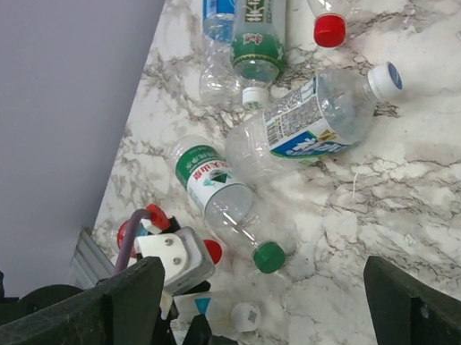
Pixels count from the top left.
Prompt: Which one could be packed into the other's tight-fitting case, the bottle located at (314, 122) or the white cap located at (383, 77)?
A. the white cap
B. the bottle
Response: A.

Prompt: Which would be less likely to stick out past the edges of a small coaster if placed on it, the white cap located at (383, 77) or the bottle located at (314, 122)?
A. the white cap
B. the bottle
Response: A.

